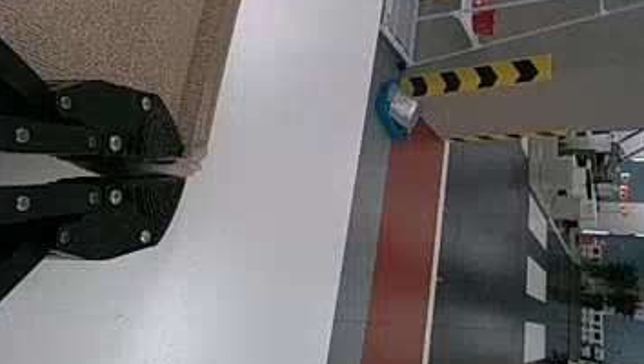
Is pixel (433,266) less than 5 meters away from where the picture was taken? yes
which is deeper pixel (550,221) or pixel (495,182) pixel (550,221)
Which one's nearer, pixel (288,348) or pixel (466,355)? pixel (288,348)
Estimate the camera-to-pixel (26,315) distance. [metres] around 0.19 meters
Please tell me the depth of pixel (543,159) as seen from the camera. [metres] around 6.18 meters
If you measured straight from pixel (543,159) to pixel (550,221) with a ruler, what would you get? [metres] around 2.61 meters
